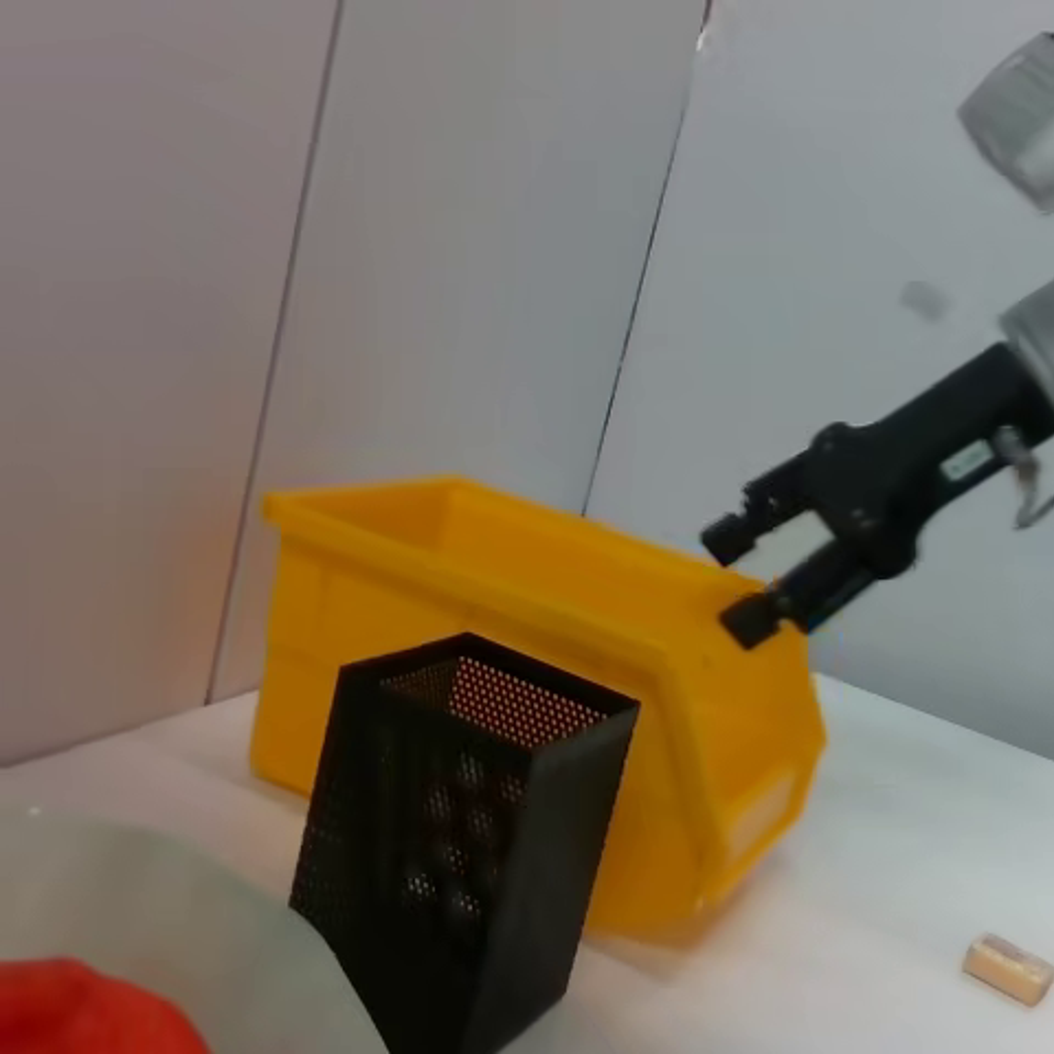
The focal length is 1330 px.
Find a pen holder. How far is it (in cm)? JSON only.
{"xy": [471, 763], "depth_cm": 38.6}
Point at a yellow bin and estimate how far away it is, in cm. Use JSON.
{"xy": [402, 565], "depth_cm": 50.6}
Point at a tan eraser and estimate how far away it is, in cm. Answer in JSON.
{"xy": [1022, 976], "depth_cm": 54.6}
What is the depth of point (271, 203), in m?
0.556
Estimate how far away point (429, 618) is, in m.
0.510
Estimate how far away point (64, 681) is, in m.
0.532
